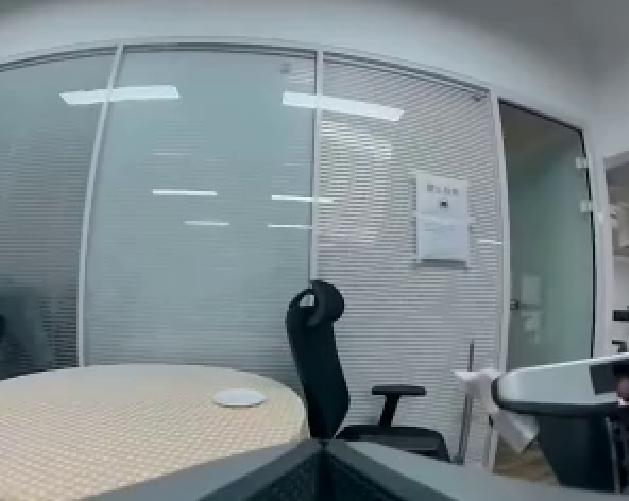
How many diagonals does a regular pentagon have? A regular pentagon has five diagonals.
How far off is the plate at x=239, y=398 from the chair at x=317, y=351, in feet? It comes to 1.2 feet.
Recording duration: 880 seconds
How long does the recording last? The recording lasts 880 seconds.
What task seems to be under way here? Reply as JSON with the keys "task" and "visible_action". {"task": "unclear", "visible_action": "none evident"}
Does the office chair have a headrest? Yes, it does
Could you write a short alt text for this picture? An office with a round cloth-covered table, a black swivel chair and a glass partition with blinds.
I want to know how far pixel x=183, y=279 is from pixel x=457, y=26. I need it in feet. Estimated: 7.5 feet.
